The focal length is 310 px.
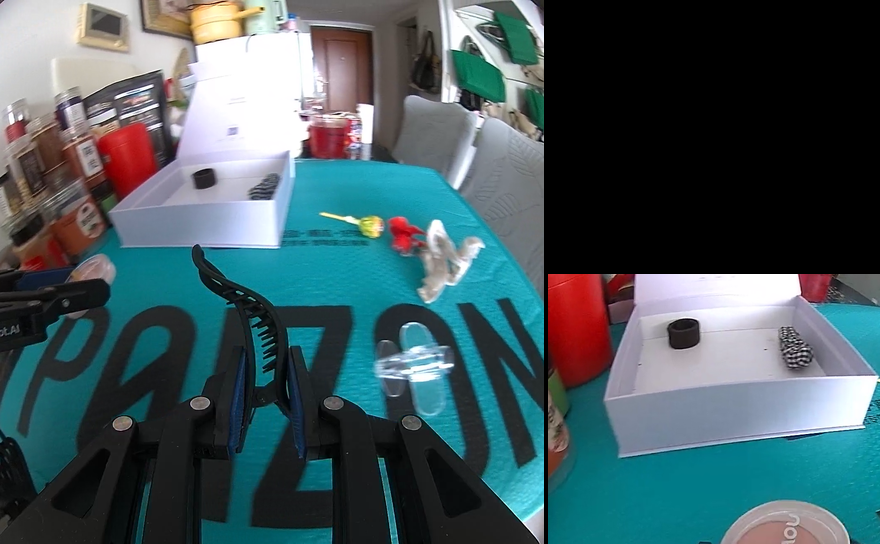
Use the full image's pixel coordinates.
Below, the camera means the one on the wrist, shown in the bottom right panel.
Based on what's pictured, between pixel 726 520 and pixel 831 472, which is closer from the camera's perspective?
pixel 726 520

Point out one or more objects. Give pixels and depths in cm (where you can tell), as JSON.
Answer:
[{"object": "black ring", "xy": [682, 332]}, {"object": "black-and-white checked hair clip", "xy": [794, 350], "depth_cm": 32.2}, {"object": "red canister", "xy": [570, 316], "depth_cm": 30.2}, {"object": "white box", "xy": [739, 410], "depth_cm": 24.1}]

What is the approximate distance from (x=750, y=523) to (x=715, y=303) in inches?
13.63

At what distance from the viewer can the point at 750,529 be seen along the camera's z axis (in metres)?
0.11

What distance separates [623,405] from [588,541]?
10.0cm

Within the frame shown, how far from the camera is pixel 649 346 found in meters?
0.41

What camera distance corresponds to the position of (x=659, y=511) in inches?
8.30

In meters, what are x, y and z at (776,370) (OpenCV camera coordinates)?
(0.068, -0.044, 0.344)

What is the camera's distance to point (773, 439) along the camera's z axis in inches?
10.27

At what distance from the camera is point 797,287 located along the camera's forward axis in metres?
0.41

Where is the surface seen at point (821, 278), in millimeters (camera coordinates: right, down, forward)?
(177, -242, 501)

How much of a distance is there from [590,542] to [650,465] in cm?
7.8

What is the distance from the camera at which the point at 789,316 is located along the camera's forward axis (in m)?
0.42

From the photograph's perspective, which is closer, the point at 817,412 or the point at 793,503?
the point at 793,503

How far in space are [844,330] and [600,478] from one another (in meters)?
0.39

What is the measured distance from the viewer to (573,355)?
1.072 ft

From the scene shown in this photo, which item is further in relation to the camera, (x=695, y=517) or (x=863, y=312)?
(x=863, y=312)

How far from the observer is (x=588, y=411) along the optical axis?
30.9 centimetres
